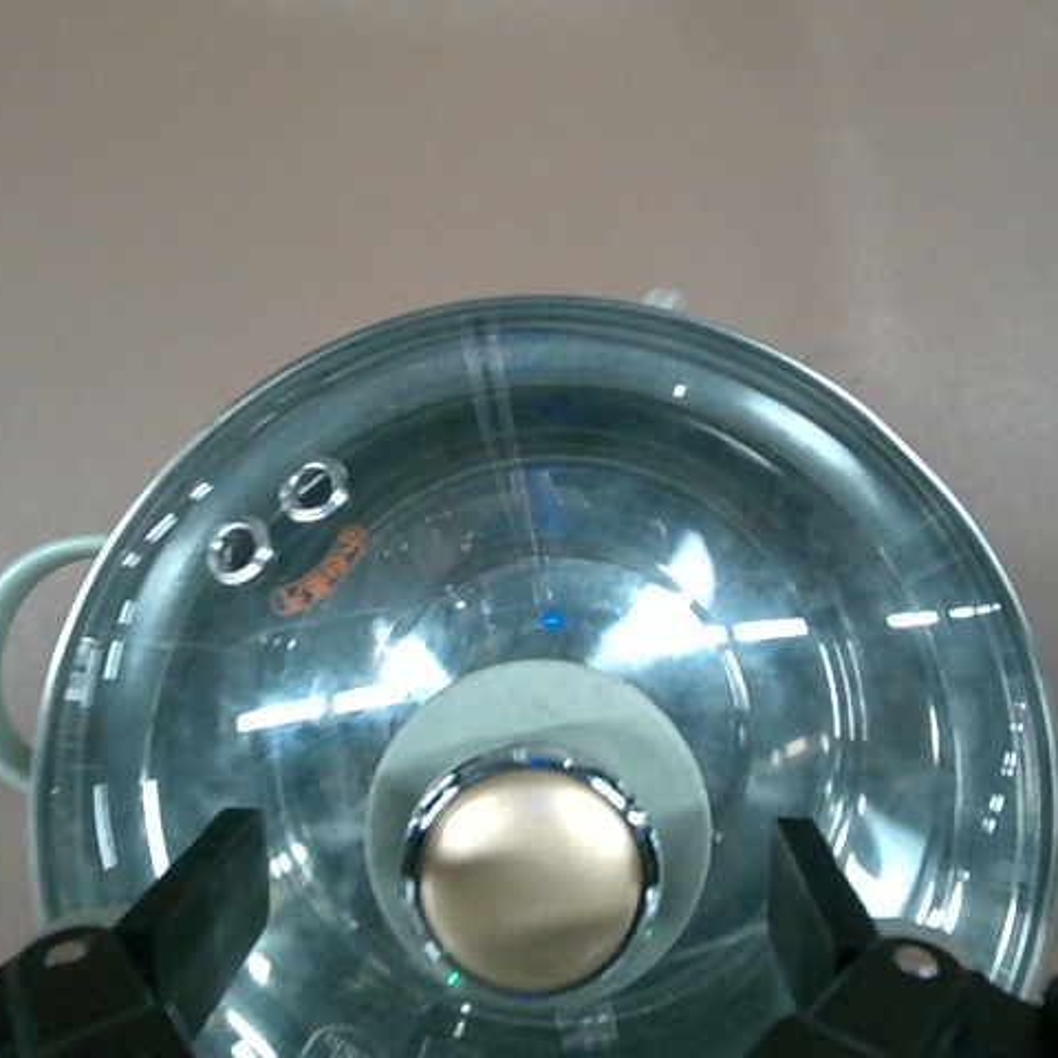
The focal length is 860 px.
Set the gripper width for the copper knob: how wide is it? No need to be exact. Close to 36 millimeters.
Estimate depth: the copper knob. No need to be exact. 138 millimeters, roughly.
